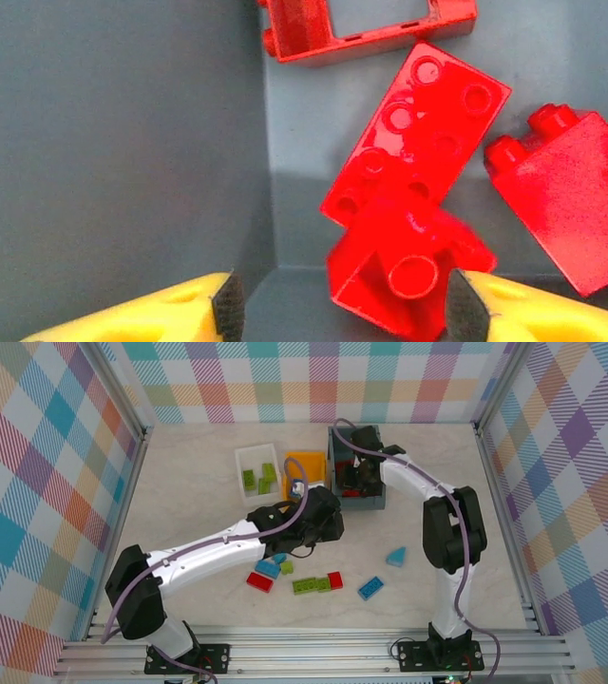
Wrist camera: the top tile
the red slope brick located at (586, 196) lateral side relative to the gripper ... right
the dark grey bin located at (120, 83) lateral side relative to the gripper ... left
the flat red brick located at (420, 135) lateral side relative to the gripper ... right
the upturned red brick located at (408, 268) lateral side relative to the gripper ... right
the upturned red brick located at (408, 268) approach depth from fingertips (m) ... 0.016
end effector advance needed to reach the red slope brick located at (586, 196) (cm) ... 2.4
